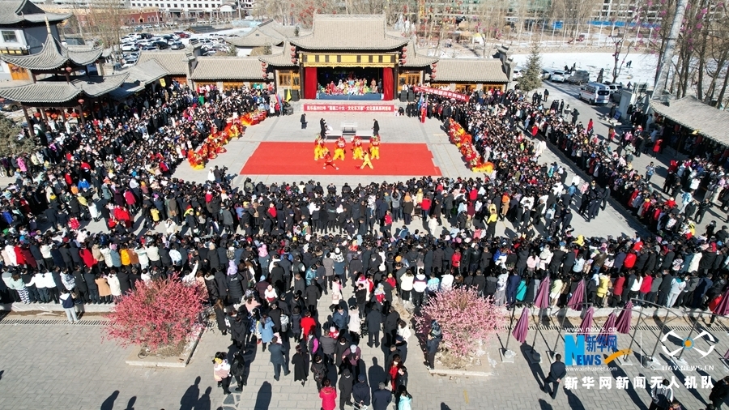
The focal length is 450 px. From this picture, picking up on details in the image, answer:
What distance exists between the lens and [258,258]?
41.4 ft

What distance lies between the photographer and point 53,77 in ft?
87.2

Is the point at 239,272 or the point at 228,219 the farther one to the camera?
the point at 228,219

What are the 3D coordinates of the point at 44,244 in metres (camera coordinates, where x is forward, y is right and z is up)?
(12.78, -9.11, -1.12)

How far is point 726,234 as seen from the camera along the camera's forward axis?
1389 centimetres

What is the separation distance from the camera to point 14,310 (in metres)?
12.2

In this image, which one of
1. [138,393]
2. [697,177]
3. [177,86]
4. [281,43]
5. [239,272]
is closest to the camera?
[138,393]

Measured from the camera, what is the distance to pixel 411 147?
26562 mm

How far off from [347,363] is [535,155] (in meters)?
16.2

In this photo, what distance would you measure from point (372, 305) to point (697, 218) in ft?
47.7

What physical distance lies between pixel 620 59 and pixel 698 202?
187 feet

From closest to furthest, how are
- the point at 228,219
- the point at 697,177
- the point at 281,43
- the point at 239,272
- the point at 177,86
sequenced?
the point at 239,272
the point at 228,219
the point at 697,177
the point at 177,86
the point at 281,43

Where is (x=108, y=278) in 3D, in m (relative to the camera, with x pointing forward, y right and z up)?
(11.66, -6.66, -1.91)

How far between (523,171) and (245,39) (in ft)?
135

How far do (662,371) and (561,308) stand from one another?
8.40ft

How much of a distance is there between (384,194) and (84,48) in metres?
49.6

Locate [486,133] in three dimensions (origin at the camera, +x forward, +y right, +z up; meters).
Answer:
(24.08, 6.54, 3.85)

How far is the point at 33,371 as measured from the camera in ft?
33.7

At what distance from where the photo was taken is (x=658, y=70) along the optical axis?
31.0 m

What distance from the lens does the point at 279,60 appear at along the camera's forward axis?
35.9m

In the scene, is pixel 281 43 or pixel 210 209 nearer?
pixel 210 209

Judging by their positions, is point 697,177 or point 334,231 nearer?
point 334,231

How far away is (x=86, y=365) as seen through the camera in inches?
412
